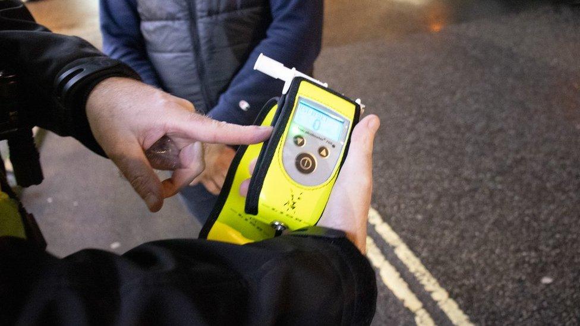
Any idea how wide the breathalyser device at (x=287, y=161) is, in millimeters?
83 millimeters
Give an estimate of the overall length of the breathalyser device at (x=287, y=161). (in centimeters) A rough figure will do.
15 centimeters
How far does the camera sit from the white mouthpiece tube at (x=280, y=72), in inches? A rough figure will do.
18 inches
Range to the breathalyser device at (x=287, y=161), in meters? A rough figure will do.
0.44 meters
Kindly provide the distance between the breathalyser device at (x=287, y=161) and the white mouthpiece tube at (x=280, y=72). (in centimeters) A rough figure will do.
8 centimeters
